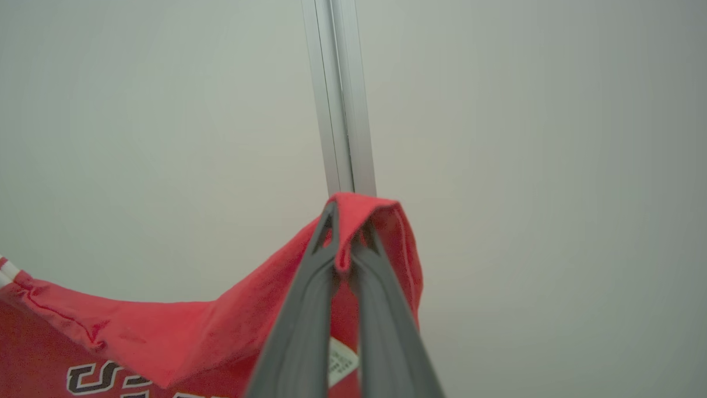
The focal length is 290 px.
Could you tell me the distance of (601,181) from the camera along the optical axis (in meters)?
0.328

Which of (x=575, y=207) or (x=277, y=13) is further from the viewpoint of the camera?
(x=277, y=13)

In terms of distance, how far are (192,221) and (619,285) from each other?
608 millimetres

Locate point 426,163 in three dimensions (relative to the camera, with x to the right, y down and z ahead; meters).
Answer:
(0.094, -0.046, 0.364)

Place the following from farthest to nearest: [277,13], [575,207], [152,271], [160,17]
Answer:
1. [152,271]
2. [160,17]
3. [277,13]
4. [575,207]

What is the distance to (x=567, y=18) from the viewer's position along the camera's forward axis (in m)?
0.304

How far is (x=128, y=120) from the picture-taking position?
45.1 centimetres

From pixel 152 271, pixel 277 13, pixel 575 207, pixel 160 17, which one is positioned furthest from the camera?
pixel 152 271

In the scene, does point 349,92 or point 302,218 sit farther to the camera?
point 302,218

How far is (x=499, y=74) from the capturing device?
1.078 ft

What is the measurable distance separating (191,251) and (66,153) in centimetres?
30.7

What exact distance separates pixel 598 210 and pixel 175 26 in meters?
0.626

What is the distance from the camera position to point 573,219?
34.1 cm

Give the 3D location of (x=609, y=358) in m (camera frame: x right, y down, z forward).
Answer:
(0.335, 0.208, 0.360)

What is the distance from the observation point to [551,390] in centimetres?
38.3

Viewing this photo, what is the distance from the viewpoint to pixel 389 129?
1.202 ft

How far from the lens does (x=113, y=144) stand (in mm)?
464

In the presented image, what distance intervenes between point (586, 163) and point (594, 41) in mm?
136

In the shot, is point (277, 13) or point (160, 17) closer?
point (277, 13)

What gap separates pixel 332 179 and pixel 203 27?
294 mm

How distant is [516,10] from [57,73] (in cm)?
72.4

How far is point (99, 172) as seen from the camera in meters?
0.480

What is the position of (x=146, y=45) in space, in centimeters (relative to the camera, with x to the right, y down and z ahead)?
(-32.4, -24.1, 42.3)
